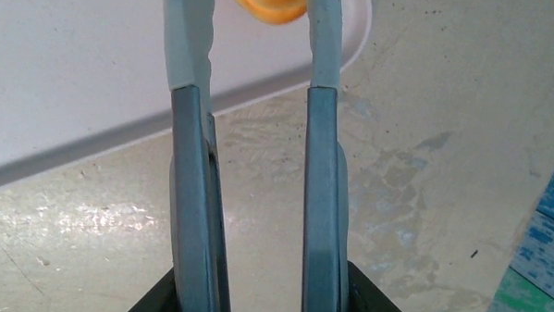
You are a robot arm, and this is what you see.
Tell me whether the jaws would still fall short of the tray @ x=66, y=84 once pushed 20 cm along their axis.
nope
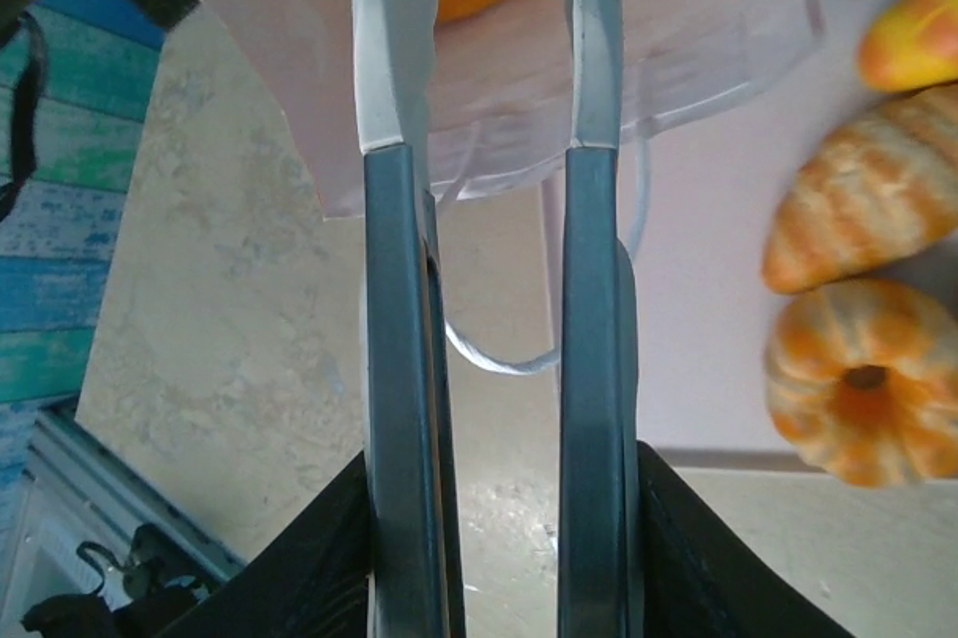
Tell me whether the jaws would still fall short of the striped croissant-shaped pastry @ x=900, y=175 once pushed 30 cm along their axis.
nope
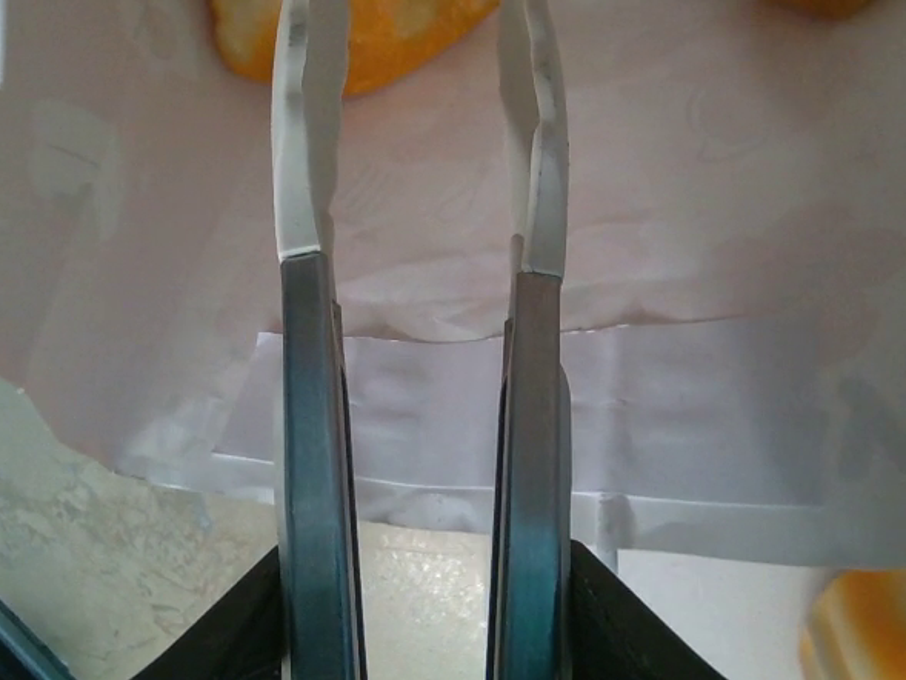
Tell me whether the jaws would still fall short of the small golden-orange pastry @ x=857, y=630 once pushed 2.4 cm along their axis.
yep
